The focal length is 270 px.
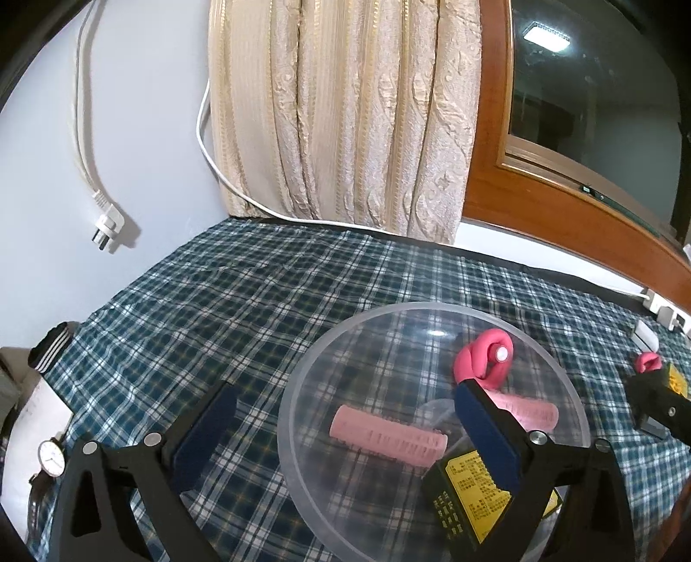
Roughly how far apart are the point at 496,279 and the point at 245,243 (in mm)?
388

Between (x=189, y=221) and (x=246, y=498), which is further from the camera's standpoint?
(x=189, y=221)

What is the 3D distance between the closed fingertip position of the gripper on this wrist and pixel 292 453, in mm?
53

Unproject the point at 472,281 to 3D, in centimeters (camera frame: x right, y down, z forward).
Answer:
(17.3, -3.2, 34.0)

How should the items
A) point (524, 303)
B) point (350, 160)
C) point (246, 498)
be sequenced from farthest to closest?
point (350, 160) > point (524, 303) > point (246, 498)

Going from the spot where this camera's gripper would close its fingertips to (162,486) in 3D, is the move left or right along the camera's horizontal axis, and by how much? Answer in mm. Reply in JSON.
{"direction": "left", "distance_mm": 46}

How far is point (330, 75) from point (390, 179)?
0.189 metres

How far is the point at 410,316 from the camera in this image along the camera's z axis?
0.767ft

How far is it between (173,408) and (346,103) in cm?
40.0

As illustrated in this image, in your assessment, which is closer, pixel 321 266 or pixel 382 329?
pixel 382 329

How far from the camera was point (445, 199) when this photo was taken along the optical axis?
1.236ft

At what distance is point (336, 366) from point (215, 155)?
1.368 feet

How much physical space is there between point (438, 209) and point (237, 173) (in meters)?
0.351

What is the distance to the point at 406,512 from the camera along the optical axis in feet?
0.398

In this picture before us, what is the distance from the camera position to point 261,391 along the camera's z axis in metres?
0.190

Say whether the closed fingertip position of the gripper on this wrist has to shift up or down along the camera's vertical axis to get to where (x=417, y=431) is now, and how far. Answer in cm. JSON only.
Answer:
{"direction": "down", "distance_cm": 4.3}

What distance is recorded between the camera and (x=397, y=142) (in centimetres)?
33.6

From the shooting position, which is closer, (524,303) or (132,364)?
(132,364)

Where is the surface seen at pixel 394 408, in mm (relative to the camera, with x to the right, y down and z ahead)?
(35, 78, 185)

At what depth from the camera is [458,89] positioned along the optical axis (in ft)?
0.820

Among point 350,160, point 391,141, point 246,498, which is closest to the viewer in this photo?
point 246,498

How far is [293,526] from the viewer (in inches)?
4.42

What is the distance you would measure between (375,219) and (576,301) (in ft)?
1.243

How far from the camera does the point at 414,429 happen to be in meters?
0.148

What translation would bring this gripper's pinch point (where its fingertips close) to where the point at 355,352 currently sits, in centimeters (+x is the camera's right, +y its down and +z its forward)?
(0.7, 0.7, 9.7)

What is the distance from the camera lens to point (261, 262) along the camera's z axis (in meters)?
0.343

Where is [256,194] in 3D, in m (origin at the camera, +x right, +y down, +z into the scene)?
(-0.167, -0.201, 0.441)
